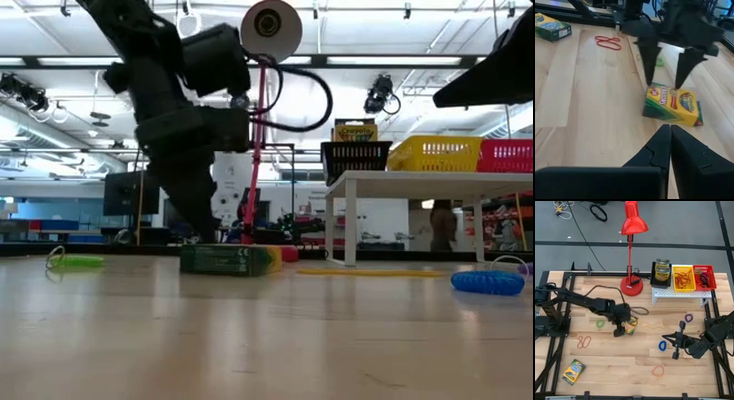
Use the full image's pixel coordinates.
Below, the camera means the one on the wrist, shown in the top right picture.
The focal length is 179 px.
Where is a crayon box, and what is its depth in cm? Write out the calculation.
Pixel: (670, 102)
Edge pixels: (645, 100), (698, 110)
Size in the image = sqrt((698 - 645)^2 + (110 - 100)^2) = 54 px
Actual size: about 9.7 cm
Distance from the camera = focal length * actual size / size in the image = 179 * 9.7 / 54 = 32.2 cm
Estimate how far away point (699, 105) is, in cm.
35.1
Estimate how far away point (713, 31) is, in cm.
26.3
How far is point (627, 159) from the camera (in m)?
0.251
